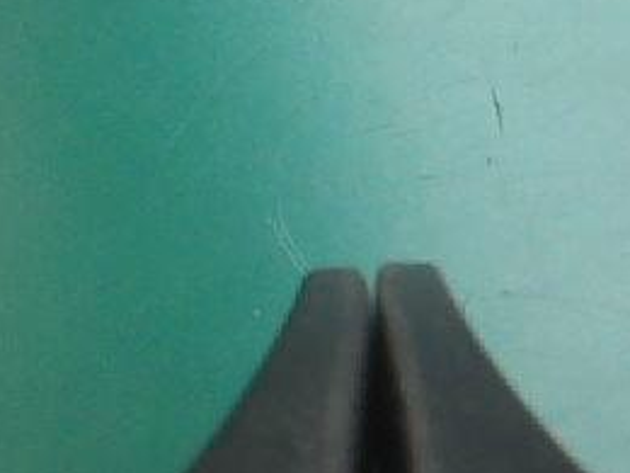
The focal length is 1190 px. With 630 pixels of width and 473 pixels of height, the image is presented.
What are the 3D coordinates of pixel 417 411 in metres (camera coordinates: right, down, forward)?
(0.008, 0.013, 0.091)

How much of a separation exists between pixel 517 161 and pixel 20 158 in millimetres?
111

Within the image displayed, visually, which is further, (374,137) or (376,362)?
(374,137)

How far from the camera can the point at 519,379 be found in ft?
0.796

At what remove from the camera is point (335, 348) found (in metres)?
0.100

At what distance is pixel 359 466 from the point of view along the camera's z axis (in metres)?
0.094

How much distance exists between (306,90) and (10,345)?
8.2cm

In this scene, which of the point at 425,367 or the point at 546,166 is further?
the point at 546,166

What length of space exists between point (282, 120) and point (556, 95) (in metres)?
0.061

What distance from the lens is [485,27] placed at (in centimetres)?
26.7

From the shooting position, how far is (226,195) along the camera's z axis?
26.4 centimetres

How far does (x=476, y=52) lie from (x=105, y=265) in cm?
9.4

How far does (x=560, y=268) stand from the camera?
0.248m

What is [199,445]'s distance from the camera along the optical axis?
24.9 centimetres

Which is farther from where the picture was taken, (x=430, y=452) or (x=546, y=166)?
(x=546, y=166)

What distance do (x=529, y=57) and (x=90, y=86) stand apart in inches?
3.98

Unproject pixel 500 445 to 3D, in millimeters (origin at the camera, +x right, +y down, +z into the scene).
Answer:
(13, 14, 86)

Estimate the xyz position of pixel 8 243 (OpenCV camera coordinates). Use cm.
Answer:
(-6.7, 0.1, 26.8)

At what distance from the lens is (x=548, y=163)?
255 millimetres

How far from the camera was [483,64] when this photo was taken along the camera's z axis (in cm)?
26.5

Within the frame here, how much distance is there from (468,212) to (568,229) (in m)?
0.021
